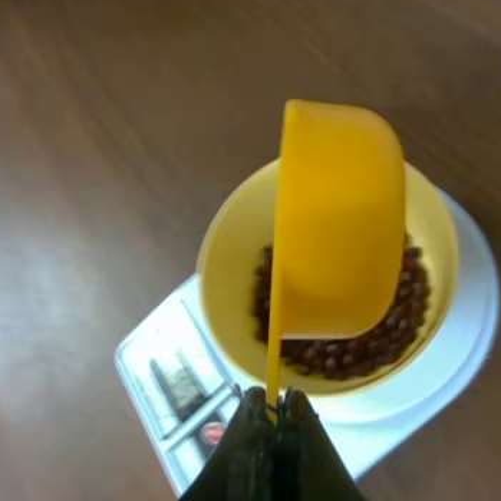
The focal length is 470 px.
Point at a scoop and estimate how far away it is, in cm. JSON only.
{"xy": [338, 240], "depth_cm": 10.0}
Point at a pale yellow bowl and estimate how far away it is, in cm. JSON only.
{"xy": [239, 234], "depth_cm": 24.5}
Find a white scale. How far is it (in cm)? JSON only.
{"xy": [181, 378], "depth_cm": 28.2}
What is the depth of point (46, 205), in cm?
41.5
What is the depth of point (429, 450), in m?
0.241
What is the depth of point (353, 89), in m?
0.350
